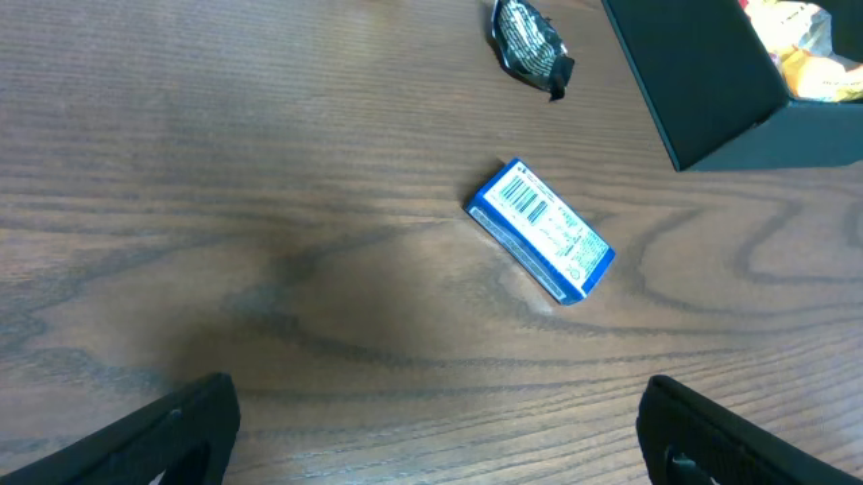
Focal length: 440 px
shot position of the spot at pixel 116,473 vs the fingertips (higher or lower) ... lower
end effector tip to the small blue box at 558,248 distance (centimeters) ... 14.7
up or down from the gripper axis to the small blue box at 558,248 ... down
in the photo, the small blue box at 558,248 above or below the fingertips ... above
